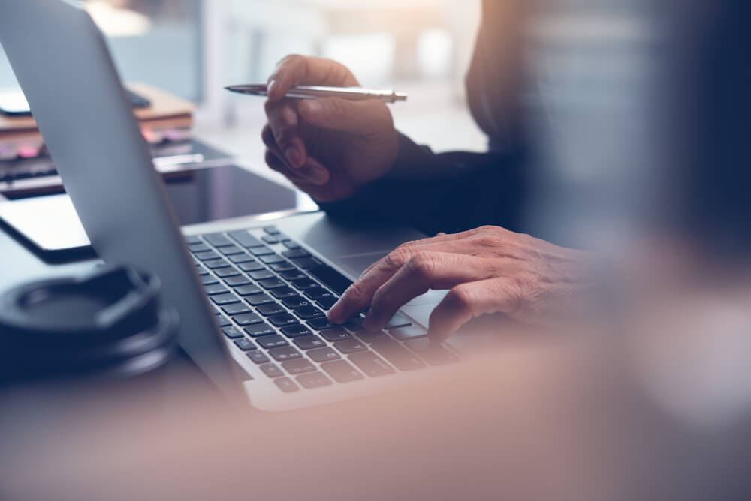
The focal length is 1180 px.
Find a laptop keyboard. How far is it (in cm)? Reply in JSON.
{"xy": [296, 314], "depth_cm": 83.7}
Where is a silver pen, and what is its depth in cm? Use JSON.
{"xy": [324, 92], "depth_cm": 100.7}
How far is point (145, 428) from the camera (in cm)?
65.3
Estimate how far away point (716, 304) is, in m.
0.798
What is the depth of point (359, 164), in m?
1.057
